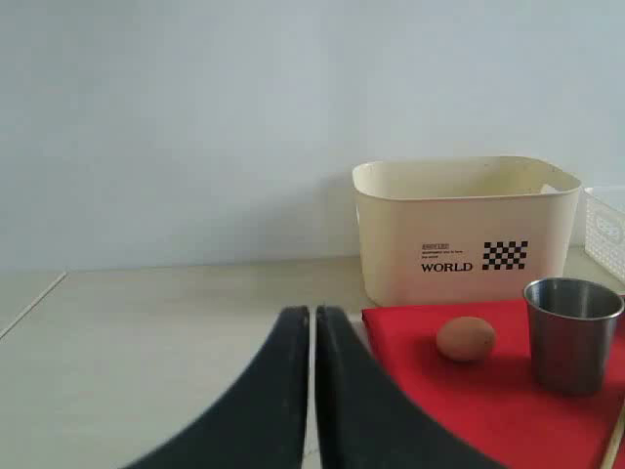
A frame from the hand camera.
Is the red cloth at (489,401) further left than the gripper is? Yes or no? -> no
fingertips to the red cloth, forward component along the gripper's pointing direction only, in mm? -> 222
